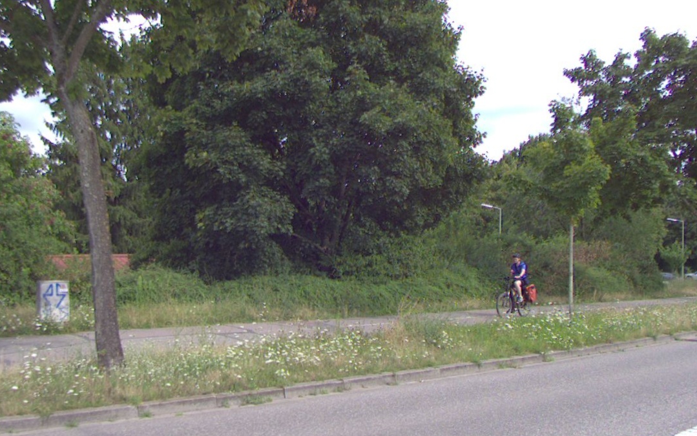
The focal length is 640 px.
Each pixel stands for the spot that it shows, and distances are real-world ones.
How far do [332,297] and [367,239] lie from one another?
316cm

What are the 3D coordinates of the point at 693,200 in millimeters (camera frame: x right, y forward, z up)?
(12489, 25794, 539)

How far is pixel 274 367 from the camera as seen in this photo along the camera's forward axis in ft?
28.4

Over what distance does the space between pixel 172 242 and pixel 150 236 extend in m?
1.23

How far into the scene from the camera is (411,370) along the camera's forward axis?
9.70m

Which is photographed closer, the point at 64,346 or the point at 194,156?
the point at 64,346

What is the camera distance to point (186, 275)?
16.9 metres

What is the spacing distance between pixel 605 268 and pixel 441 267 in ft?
44.8

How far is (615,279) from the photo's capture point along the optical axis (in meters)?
32.9

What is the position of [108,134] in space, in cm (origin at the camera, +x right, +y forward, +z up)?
(-1596, 4141, 541)

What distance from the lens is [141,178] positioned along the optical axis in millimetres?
20744

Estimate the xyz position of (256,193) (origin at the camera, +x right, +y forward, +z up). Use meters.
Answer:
(-2.52, 17.31, 0.65)

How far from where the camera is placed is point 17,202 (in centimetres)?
1417

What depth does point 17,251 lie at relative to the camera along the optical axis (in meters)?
13.8

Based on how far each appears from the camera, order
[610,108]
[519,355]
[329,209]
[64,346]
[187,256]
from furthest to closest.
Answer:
[610,108] > [329,209] > [187,256] > [519,355] > [64,346]

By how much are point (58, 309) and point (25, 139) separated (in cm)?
462

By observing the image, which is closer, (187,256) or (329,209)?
(187,256)

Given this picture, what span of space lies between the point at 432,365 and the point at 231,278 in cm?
877

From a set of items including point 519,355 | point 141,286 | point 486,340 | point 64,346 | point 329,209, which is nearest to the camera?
point 64,346

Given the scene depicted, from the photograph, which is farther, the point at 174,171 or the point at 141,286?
the point at 174,171

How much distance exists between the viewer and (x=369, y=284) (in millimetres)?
19788

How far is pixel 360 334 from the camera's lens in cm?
1179

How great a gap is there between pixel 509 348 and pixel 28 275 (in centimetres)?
1094
